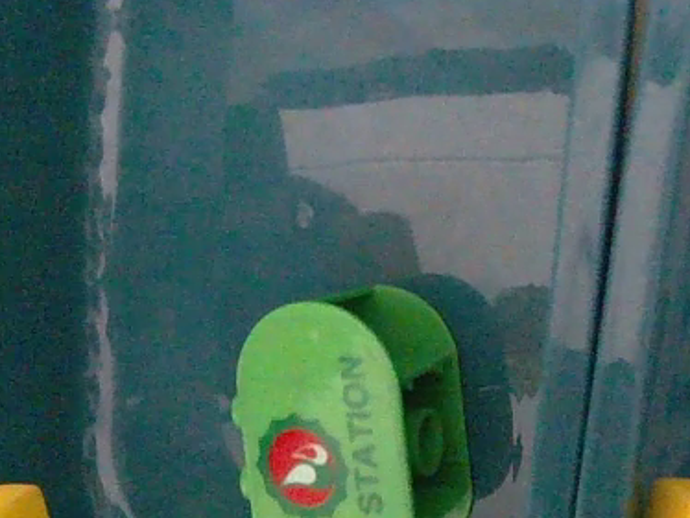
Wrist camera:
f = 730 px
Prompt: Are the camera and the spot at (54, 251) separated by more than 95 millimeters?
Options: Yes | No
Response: Yes

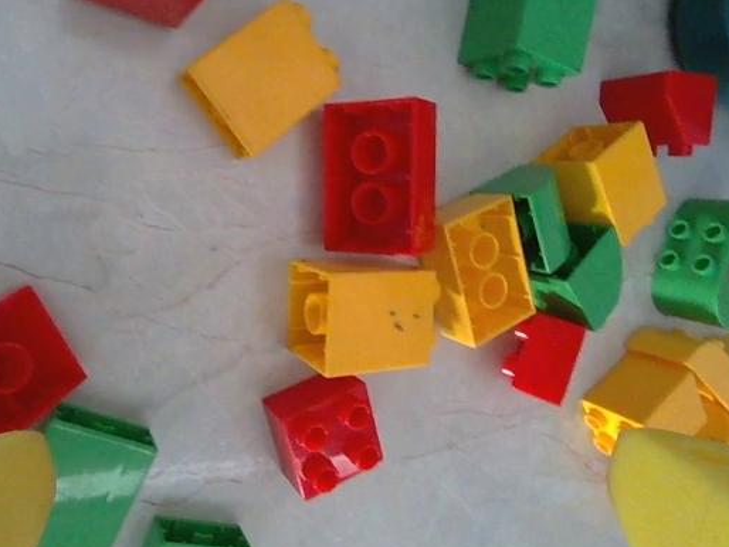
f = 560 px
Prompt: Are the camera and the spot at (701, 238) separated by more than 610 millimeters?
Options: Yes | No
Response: No

